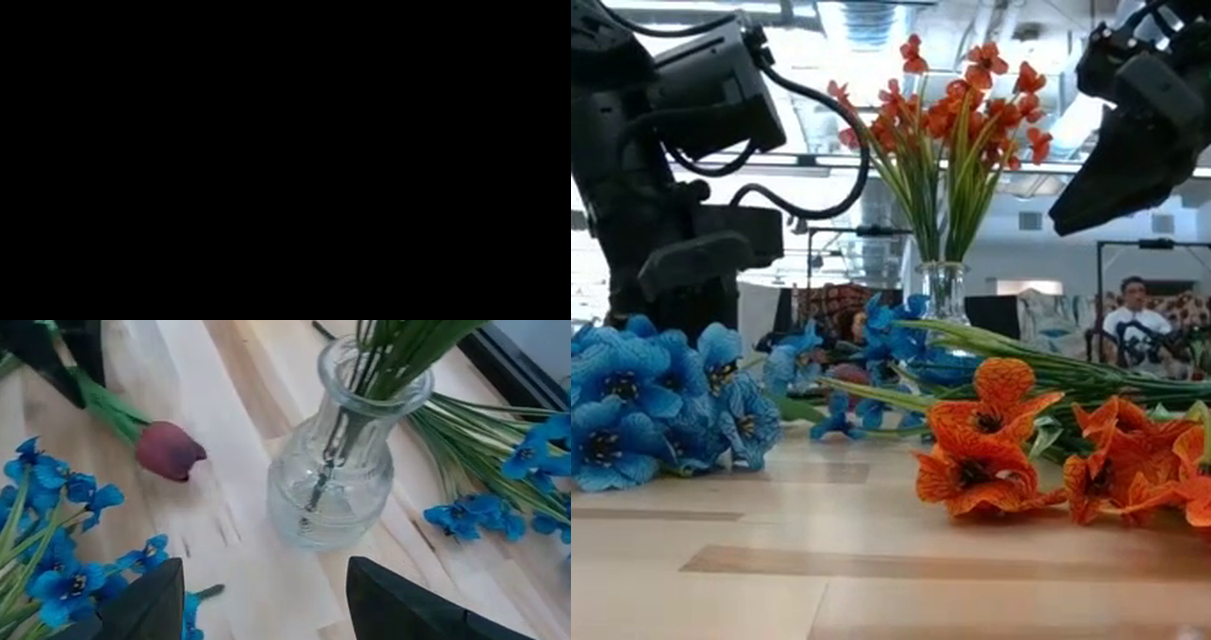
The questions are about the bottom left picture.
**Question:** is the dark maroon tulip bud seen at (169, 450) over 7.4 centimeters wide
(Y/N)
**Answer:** N

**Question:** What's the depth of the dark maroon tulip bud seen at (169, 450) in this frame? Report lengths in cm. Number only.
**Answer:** 27.5

